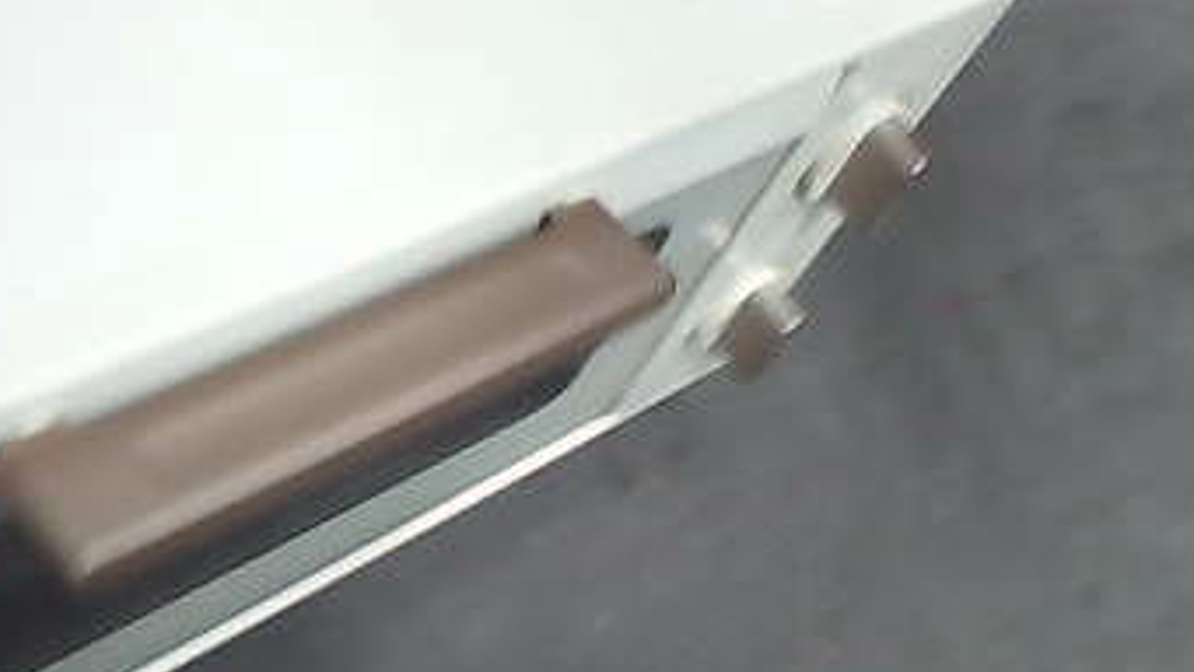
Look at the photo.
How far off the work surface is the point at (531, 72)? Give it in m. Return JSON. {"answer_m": 0.208}
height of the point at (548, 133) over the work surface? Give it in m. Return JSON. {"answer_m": 0.208}
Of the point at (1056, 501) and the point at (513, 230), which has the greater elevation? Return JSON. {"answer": "point at (513, 230)"}
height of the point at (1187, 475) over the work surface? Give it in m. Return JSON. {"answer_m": 0.000}
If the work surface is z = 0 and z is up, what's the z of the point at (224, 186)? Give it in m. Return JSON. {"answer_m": 0.207}
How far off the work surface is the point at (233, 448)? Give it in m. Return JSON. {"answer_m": 0.195}
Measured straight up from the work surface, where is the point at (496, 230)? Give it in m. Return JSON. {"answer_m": 0.200}
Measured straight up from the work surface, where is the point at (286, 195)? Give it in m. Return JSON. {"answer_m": 0.208}
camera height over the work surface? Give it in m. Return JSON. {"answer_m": 0.430}
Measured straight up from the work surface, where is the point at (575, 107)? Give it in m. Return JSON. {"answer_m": 0.208}
